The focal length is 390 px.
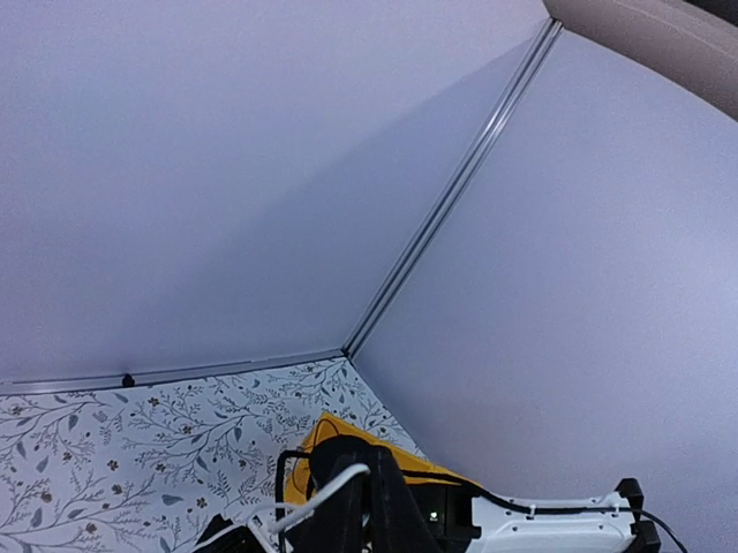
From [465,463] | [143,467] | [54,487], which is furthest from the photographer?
[465,463]

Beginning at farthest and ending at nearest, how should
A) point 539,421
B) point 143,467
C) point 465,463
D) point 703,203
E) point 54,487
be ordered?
point 465,463 → point 539,421 → point 703,203 → point 143,467 → point 54,487

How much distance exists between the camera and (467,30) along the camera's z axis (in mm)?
572

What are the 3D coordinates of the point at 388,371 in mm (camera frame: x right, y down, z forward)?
(55, 249, 951)

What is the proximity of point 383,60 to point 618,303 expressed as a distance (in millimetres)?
582

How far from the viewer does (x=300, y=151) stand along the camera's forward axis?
550mm

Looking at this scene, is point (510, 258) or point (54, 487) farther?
point (510, 258)

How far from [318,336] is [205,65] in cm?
66.0

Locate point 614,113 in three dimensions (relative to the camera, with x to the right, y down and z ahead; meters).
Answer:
(0.485, -0.308, 0.620)

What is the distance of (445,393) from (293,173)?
580 millimetres

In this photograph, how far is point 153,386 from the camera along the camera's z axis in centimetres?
59.8

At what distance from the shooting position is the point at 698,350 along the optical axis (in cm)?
51.3

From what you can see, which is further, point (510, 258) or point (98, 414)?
point (510, 258)

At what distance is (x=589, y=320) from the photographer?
0.654 metres

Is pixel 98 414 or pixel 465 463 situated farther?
pixel 465 463

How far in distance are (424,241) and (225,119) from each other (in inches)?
21.70

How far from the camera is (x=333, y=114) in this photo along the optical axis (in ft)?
1.777

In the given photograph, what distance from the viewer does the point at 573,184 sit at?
2.235 ft

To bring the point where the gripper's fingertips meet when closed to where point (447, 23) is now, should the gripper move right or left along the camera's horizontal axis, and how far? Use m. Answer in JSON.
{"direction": "right", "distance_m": 0.132}

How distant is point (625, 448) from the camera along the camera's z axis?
0.581m

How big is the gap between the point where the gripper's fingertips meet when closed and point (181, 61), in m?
0.442

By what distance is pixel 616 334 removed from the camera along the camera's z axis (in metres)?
0.619

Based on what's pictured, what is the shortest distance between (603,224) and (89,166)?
81.4 centimetres

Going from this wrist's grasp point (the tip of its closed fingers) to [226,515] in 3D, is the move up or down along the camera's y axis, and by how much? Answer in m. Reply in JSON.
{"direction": "down", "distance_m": 0.309}

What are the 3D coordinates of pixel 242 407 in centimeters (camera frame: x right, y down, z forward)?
(-22.7, 25.2, 67.4)

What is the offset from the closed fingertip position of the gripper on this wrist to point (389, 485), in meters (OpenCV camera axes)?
(0.005, -0.006, -0.018)

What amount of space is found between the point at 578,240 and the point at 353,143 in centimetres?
45.4
